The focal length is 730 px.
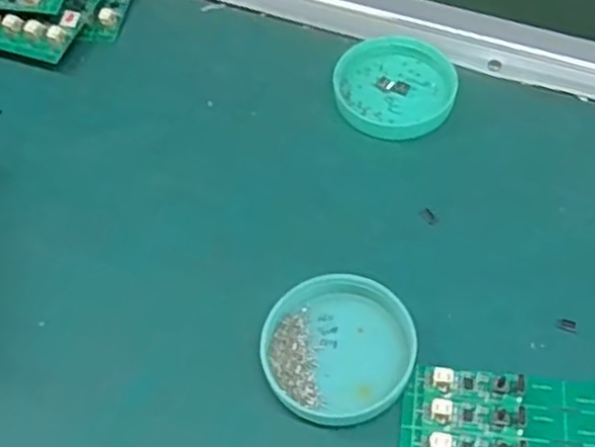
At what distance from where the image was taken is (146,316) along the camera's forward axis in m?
0.336

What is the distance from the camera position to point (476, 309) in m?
0.331

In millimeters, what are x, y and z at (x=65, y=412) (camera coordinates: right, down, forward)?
(-96, 79, 319)

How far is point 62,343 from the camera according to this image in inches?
13.16

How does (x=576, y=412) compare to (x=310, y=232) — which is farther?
(x=310, y=232)

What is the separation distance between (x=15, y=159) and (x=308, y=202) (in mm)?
156

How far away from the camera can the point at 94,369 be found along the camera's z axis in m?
0.327

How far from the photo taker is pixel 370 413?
305mm

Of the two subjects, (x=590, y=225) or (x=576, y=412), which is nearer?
(x=576, y=412)

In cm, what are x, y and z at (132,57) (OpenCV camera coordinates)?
(-9.5, -9.7, 43.6)

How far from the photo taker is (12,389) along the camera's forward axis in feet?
1.067

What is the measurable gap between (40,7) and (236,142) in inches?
5.63

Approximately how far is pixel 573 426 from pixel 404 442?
7.1 cm

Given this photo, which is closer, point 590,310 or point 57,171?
point 590,310

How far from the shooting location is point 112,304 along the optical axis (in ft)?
1.122

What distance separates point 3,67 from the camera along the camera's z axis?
432 millimetres

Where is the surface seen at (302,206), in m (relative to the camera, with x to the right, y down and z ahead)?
(0.003, -0.008, 0.369)

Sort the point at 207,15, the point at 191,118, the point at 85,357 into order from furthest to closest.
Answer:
1. the point at 207,15
2. the point at 191,118
3. the point at 85,357

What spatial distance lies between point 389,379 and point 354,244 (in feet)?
0.233

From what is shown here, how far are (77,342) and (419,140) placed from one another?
196mm

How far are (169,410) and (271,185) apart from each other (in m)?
0.123

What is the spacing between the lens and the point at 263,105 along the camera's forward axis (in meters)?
0.405

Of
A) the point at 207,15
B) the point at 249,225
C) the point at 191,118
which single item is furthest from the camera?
the point at 207,15
